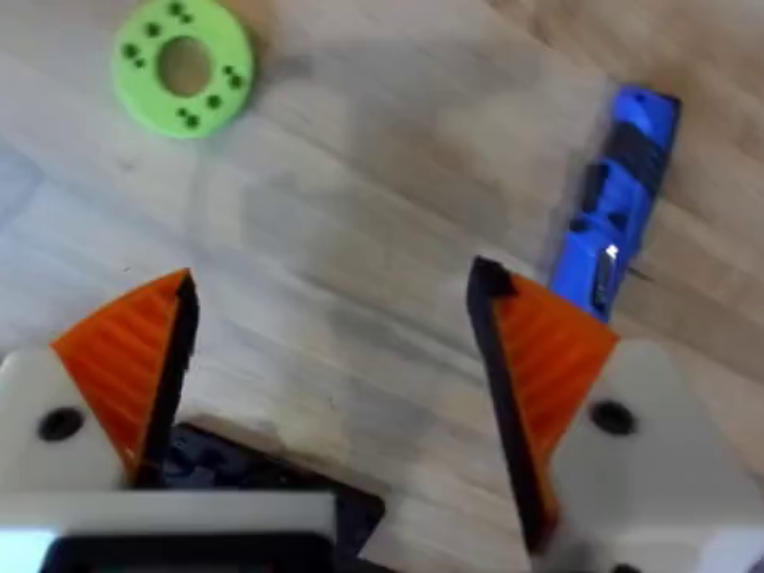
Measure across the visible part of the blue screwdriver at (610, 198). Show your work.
True size ≈ 4.8 cm
Opposite edges: (585, 189), (649, 212)
Size in pixels = √((649 − 585)² + (212 − 189)²) = 68 px
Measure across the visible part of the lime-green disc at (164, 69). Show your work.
True size ≈ 9.0 cm
Opposite edges: (113, 69), (252, 69)
Size in pixels = 252 − 113 = 139 px
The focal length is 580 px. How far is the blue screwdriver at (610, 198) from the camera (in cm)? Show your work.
Distance = focal length × true size / size in pixels = 580 × 4.8 / 68 = 40.9 cm
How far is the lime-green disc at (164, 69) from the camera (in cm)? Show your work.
Distance = focal length × true size / size in pixels = 580 × 9.0 / 139 = 37.6 cm
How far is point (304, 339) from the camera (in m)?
0.462
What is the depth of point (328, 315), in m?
0.458
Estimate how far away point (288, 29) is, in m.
0.403
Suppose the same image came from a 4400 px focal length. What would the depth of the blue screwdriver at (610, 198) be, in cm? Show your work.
Distance = focal length × true size / size in pixels = 4400 × 4.8 / 68 = 310.6 cm
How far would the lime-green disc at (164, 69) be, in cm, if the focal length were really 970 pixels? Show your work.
Distance = focal length × true size / size in pixels = 970 × 9.0 / 139 = 62.8 cm
